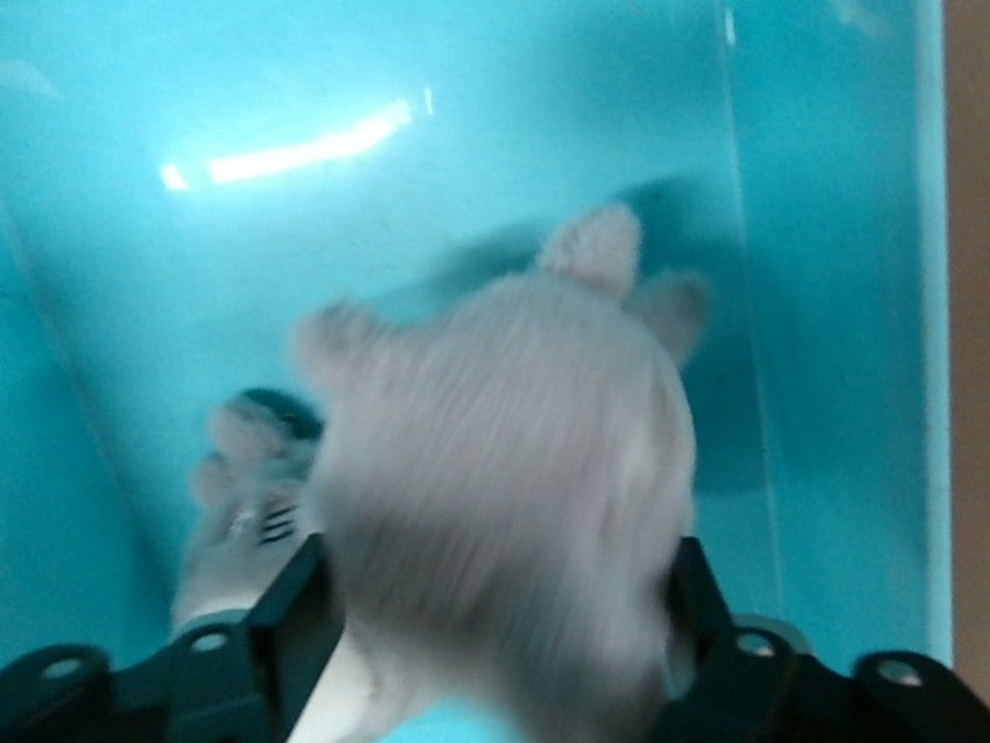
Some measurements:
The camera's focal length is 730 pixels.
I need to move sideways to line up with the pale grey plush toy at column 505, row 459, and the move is 0.2cm right.
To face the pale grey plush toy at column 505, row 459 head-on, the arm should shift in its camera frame up.
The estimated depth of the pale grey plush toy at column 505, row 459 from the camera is 14.3cm.
